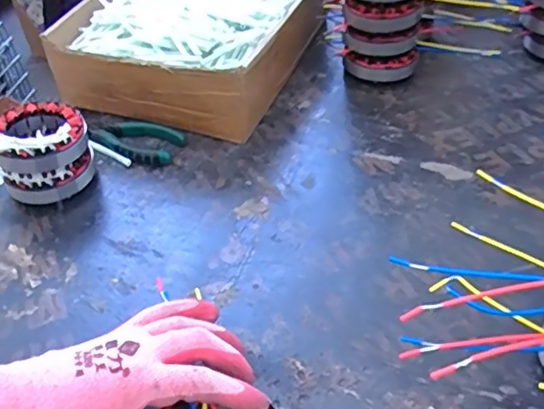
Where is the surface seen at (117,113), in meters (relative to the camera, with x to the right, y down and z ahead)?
(-0.173, -0.101, 0.628)

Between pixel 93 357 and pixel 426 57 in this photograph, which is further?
pixel 426 57

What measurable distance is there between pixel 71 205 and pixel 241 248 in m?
0.17

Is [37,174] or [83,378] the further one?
[37,174]

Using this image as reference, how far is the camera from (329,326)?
43.9 cm

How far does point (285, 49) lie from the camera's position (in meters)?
0.64

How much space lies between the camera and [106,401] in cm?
32.0

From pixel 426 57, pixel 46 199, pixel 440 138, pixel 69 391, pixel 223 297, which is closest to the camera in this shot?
pixel 69 391

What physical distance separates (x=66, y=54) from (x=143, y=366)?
391 millimetres

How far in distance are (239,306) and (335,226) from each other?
0.385ft

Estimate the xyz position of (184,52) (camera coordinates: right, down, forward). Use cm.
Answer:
(-8.9, -15.6, 57.6)

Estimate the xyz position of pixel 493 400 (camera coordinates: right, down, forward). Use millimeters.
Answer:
(146, 129, 396)

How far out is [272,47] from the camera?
584 mm

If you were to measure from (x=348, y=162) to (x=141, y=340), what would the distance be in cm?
30.3

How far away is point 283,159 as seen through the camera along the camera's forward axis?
1.907ft

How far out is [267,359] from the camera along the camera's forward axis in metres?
0.42

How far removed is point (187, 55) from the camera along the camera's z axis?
22.30 inches

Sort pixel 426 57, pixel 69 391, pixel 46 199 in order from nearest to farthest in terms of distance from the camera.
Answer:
pixel 69 391 < pixel 46 199 < pixel 426 57

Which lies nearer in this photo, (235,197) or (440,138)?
(235,197)

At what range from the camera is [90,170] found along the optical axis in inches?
21.35

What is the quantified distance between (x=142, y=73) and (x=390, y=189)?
0.27 meters

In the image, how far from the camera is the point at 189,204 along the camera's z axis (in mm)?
536

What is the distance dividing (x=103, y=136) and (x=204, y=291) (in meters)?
0.22
